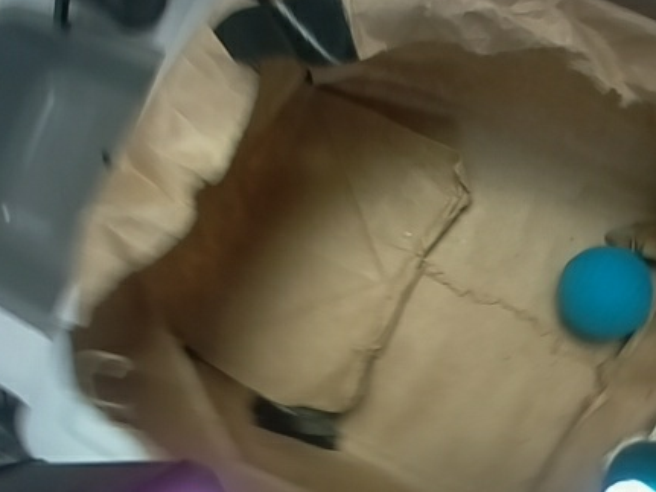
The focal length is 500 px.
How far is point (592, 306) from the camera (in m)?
0.207
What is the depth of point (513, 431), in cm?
24.5
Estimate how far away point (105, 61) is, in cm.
30.1
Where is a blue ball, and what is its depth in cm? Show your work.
Pixel: (606, 282)
Edge pixels: (557, 293), (652, 293)
Size in pixels = 652 - 557 = 95 px
Real size ≈ 3.8 cm
Distance = focal length · real size / size in pixels = 500 · 3.8 / 95 = 20.0 cm
